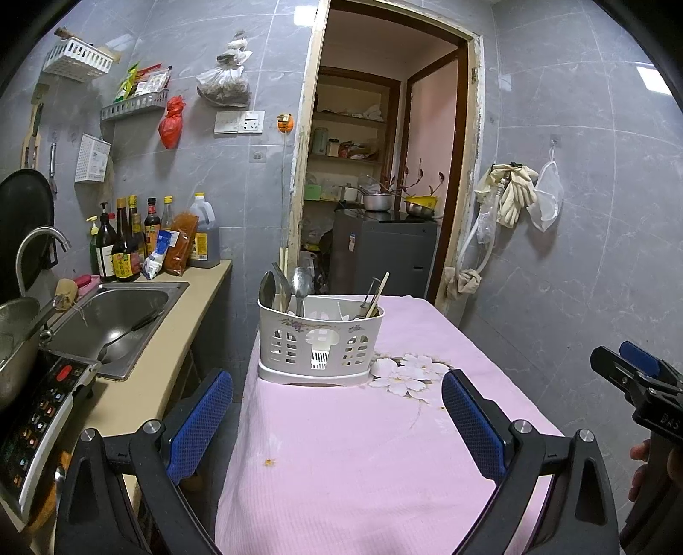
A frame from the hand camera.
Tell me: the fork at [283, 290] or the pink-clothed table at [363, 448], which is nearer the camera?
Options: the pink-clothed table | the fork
the pink-clothed table
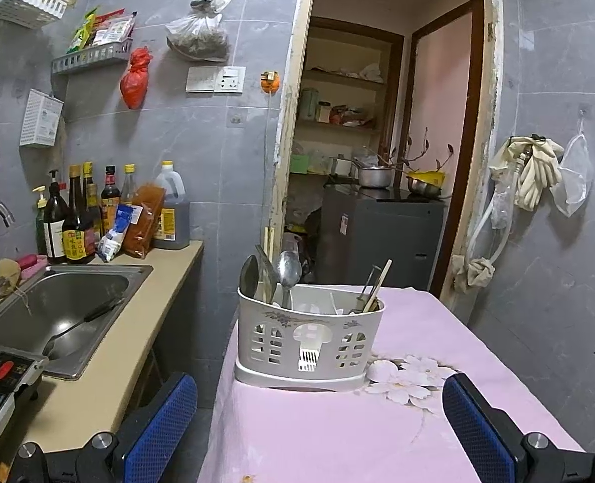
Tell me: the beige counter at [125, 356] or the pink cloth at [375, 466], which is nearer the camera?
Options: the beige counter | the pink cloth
the pink cloth
